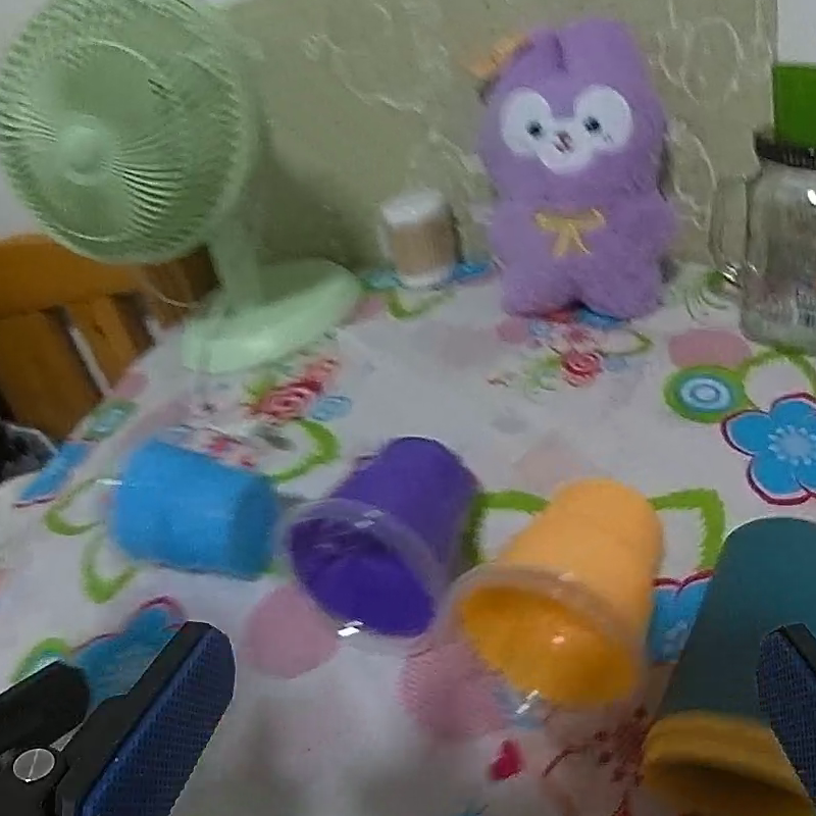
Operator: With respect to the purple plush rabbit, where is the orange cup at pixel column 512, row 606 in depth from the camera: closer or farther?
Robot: Closer.
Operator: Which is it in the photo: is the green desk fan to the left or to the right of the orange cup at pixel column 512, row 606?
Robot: Left.
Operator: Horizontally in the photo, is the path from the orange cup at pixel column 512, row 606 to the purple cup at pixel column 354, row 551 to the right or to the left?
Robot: Left.
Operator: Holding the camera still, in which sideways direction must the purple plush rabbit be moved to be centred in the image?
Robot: Left.
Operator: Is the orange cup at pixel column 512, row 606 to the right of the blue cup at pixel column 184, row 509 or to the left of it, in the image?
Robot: Right.
